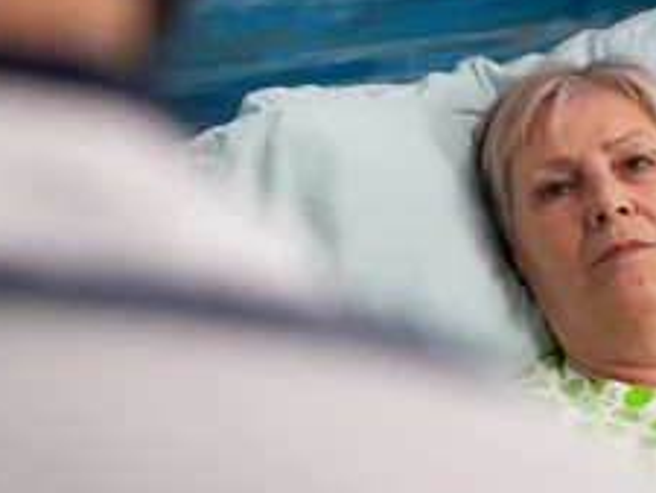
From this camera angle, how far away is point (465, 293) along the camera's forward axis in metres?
2.62

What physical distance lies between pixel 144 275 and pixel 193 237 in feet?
0.04

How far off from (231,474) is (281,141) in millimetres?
2247

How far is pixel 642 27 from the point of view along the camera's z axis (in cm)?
290

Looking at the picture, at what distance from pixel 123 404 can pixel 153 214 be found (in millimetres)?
32

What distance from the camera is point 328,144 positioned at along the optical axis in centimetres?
264

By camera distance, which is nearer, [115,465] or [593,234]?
[115,465]

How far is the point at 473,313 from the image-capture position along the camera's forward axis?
8.55 feet

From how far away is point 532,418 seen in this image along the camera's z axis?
17.1 inches

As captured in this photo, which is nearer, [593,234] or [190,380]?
[190,380]

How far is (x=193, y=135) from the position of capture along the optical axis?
279 cm

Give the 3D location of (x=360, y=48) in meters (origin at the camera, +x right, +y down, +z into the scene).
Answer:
(0.04, -0.25, 3.06)

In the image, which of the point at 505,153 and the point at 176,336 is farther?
the point at 505,153

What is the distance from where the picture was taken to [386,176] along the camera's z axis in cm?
265

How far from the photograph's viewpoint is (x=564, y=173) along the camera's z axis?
2.58 meters

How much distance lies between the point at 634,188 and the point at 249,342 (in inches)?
86.6

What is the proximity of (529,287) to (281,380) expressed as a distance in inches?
89.5

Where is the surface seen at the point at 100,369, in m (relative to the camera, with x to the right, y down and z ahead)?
(-0.04, 0.02, 0.39)

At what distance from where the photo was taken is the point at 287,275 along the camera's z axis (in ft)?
1.38

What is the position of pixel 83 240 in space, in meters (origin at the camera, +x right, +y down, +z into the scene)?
(-0.04, 0.00, 0.40)
